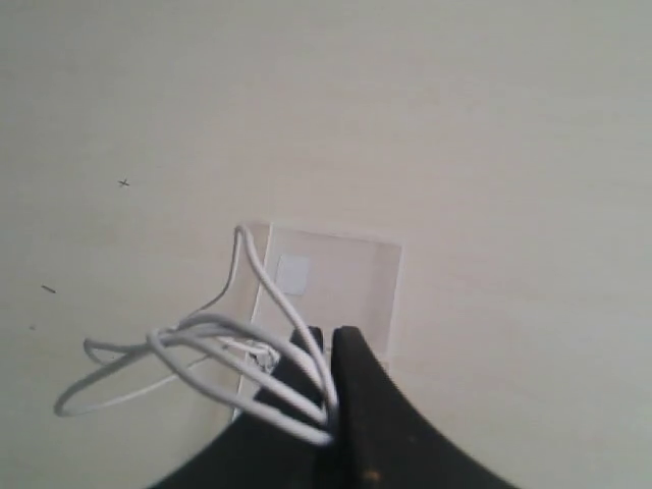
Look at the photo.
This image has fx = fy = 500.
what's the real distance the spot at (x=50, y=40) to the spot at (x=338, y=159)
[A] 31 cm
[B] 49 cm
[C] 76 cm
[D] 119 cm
A
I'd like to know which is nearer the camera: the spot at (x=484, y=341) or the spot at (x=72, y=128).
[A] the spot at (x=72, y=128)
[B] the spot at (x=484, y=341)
B
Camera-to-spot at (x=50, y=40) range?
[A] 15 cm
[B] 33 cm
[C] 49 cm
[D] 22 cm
C
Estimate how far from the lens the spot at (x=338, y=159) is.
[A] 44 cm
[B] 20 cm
A
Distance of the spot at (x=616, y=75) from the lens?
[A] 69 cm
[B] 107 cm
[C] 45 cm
C
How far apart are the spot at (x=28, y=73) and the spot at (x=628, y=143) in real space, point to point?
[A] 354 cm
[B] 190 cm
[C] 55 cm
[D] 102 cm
C
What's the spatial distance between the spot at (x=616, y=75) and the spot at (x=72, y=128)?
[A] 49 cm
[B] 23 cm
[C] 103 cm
A
